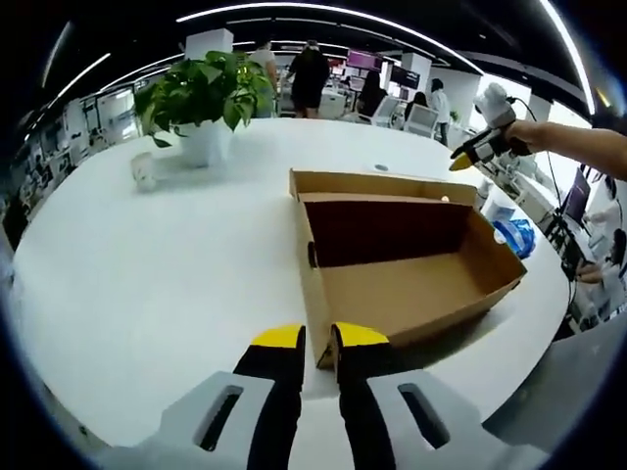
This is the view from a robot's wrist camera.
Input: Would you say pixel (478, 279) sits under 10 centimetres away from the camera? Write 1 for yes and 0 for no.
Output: 0
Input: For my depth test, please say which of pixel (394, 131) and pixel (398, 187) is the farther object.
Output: pixel (394, 131)
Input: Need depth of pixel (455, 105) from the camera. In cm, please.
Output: 415.7 centimetres
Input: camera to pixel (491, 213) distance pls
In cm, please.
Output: 41.0 centimetres
